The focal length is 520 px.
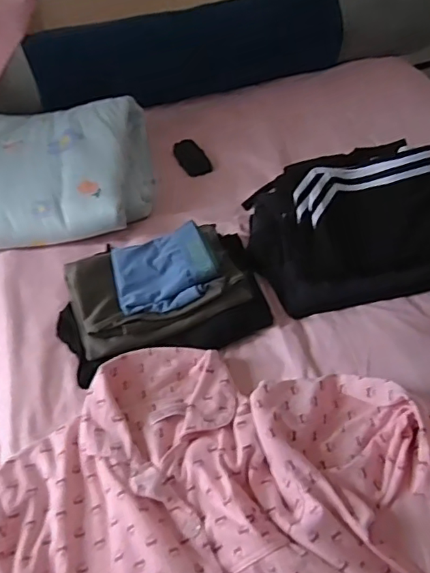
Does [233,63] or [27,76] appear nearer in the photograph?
[27,76]

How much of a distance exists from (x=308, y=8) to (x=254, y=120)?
0.298m

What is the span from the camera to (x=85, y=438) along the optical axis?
60.6cm

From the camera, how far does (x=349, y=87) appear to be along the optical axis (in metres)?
1.210

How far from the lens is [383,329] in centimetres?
69.7

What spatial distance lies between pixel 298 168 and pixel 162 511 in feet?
1.789

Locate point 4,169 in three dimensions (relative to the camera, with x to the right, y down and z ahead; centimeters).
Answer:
(-36.3, -20.0, 93.1)

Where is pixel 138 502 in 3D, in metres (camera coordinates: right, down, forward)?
(-0.081, 0.230, 0.543)

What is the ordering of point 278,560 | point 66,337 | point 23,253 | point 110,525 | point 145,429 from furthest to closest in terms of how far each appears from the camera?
point 23,253, point 66,337, point 145,429, point 110,525, point 278,560

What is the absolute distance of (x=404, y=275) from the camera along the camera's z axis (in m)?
0.729

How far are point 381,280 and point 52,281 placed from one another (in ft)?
1.640

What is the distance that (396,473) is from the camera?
549mm

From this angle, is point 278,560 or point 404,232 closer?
point 278,560

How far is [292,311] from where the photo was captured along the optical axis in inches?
29.60

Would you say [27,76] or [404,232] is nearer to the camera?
[404,232]

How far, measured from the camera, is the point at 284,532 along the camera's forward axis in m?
0.507

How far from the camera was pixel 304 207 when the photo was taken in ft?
2.504

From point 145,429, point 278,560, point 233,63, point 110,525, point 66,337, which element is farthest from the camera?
point 233,63

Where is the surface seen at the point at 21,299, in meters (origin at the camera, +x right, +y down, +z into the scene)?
(-0.294, 0.022, 0.804)

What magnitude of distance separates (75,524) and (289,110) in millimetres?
949

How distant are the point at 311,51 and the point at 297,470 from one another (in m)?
1.039

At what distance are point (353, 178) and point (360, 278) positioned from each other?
0.156 meters

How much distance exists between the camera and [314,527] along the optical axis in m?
0.500
